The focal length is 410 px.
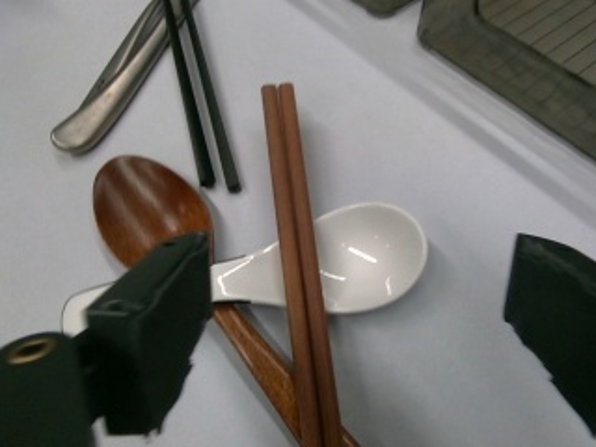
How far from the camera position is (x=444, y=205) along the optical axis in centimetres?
17.2

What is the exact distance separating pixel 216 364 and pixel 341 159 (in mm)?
104

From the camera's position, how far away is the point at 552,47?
8.61 inches

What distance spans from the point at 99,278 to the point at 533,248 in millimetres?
159

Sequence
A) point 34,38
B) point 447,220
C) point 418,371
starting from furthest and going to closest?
point 34,38 → point 447,220 → point 418,371

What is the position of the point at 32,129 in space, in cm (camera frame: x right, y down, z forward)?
(-14.0, -5.0, 22.0)

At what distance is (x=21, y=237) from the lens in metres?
0.185

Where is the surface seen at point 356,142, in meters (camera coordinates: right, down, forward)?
(0.029, -0.039, 0.195)

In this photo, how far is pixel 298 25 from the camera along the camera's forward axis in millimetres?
247

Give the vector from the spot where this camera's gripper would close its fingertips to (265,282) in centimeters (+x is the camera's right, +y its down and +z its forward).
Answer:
(-2.6, 1.5, 3.8)

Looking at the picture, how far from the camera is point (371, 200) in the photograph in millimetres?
177

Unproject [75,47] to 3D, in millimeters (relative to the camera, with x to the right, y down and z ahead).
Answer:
(-137, -109, 256)

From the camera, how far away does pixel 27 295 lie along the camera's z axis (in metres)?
0.169

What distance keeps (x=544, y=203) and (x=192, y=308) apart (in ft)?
0.507

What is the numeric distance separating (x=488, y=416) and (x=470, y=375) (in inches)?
0.53

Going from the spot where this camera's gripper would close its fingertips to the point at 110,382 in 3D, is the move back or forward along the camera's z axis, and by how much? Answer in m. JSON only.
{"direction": "back", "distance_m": 0.049}

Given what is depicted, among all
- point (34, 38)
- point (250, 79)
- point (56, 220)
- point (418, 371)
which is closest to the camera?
point (418, 371)

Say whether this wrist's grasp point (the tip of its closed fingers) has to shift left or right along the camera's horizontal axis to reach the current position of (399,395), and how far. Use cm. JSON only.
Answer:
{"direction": "right", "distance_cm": 2.0}

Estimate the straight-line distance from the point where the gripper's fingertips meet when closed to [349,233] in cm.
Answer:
4.7

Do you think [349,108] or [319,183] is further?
[349,108]

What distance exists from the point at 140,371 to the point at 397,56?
0.215 meters

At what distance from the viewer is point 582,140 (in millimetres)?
175

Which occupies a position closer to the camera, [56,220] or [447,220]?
[447,220]

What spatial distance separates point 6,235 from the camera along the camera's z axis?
18.6 centimetres

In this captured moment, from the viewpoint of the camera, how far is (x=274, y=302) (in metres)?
0.147

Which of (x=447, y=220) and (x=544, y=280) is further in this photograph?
(x=447, y=220)

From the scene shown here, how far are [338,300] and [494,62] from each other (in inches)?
5.57
